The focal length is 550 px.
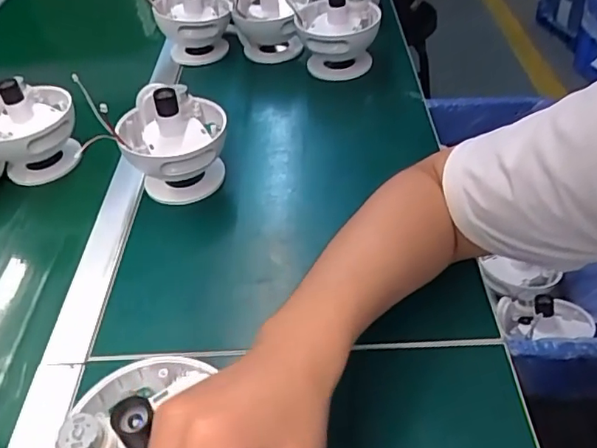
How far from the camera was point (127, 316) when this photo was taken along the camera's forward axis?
0.476 m

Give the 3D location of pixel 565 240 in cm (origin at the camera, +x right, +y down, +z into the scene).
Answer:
(18.6, 1.2, 38.8)

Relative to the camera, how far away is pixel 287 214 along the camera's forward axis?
58.9cm

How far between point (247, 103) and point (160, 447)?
1.843 feet

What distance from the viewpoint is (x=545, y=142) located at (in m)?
0.372

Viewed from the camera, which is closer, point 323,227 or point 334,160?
point 323,227

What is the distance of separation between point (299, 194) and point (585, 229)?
1.022ft

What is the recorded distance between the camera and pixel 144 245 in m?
0.546

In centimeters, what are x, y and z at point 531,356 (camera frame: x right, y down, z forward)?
(26.1, 14.8, 62.5)

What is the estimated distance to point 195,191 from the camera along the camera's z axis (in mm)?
615

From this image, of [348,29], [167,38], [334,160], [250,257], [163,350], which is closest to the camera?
[163,350]

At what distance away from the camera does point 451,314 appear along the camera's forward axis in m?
0.462

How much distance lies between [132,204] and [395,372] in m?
0.338

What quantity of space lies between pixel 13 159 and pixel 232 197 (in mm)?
266

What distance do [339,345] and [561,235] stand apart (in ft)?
0.582

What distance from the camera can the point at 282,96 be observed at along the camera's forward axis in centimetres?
77.2

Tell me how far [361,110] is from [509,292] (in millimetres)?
336

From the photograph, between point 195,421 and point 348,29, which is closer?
point 195,421

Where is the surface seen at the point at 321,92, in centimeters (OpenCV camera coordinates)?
(3.2, -18.5, 77.3)

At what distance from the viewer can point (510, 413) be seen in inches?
16.15

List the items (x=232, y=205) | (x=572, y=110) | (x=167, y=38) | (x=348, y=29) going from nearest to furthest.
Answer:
(x=572, y=110) → (x=232, y=205) → (x=348, y=29) → (x=167, y=38)

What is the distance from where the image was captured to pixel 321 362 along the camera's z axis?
1.050 ft

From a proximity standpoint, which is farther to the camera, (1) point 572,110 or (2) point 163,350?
(2) point 163,350
